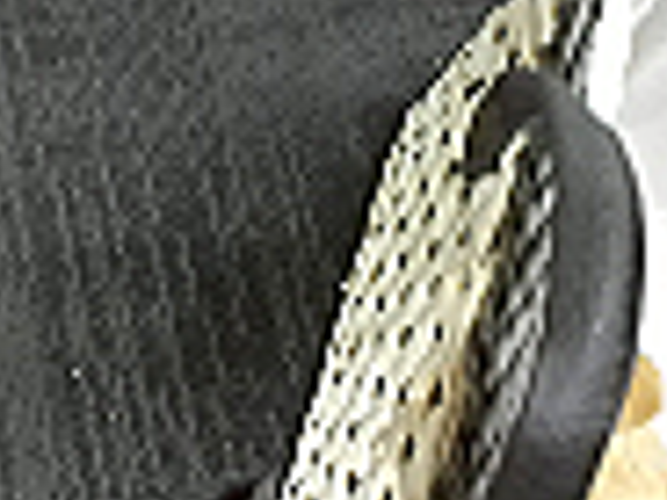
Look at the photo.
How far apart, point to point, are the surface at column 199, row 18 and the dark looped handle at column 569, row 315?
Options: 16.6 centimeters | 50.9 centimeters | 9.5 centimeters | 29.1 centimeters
29.1 centimeters

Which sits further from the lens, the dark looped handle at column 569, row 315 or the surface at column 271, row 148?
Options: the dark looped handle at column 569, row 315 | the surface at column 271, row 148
the surface at column 271, row 148

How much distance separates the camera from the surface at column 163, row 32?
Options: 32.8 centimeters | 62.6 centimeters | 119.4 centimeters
32.8 centimeters

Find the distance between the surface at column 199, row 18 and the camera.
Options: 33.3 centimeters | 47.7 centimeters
33.3 centimeters

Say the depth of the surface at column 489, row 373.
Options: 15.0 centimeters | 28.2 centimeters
15.0 centimeters

